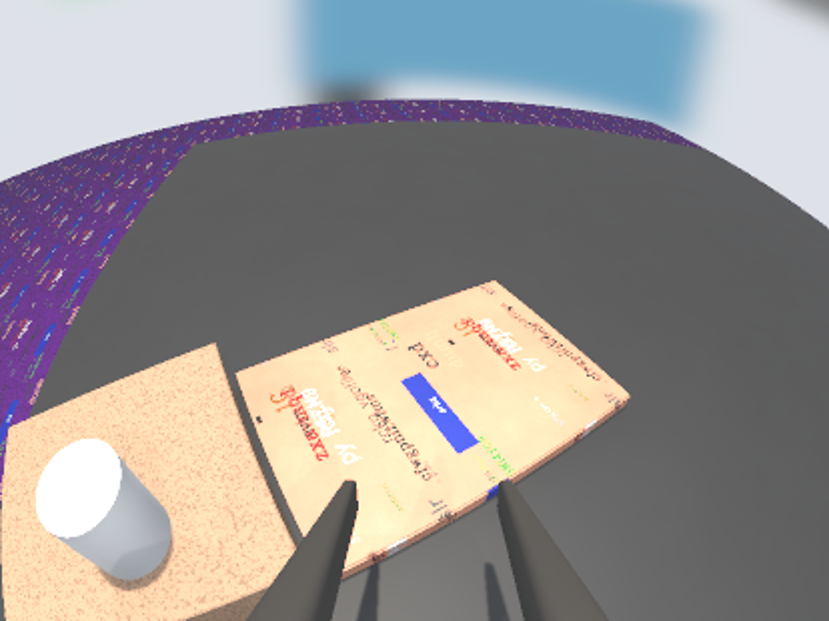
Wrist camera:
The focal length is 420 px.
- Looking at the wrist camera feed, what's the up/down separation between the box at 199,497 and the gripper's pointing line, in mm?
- down: 15 mm
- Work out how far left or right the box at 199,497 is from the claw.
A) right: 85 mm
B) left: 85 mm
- B
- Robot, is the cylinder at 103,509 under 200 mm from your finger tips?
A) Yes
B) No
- A
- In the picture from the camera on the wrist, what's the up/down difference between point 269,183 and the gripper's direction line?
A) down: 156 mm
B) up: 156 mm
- B
